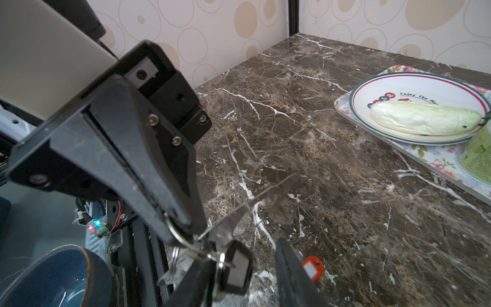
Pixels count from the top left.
### Is the red-orange tag positioned on the right or on the left of the floral tray seen at (437, 158), as seen in the image?
left

### If the floral tray seen at (437, 158) were slid to the red-orange tag, which way would it move in the image, down or up?
down

